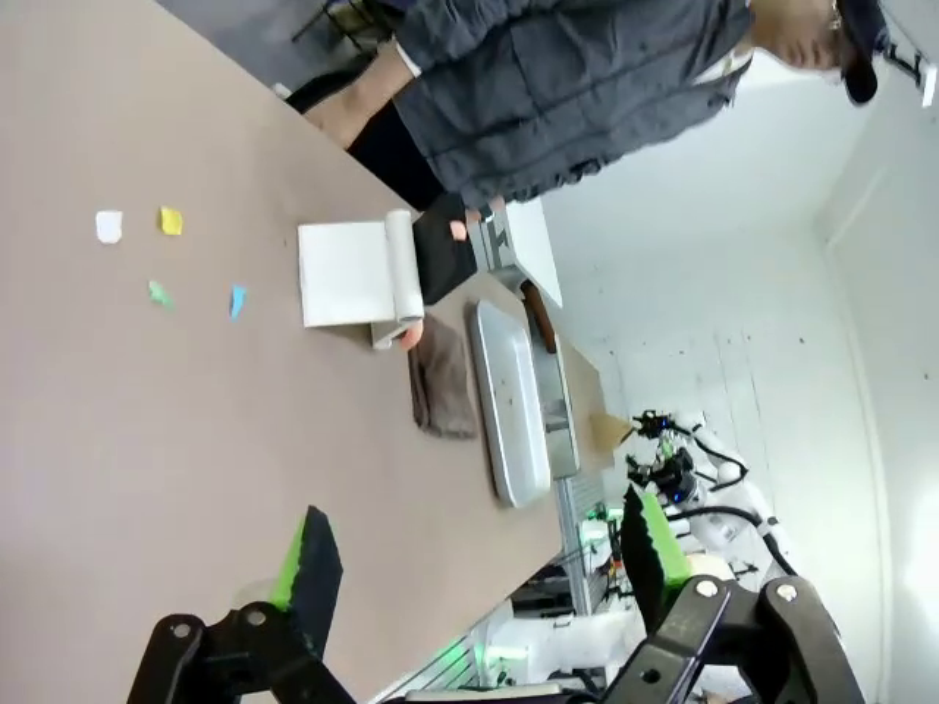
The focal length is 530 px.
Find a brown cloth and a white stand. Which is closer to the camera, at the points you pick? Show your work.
Brown cloth: pixel (445, 414), depth ~ 68.5 cm
White stand: pixel (360, 279), depth ~ 48.4 cm
Comparison: 48.4 < 68.5
Answer: white stand
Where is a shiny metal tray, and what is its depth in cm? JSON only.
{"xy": [514, 343], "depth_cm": 112.5}
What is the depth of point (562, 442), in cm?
389.6
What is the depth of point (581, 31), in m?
0.643
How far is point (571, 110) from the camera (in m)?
0.742
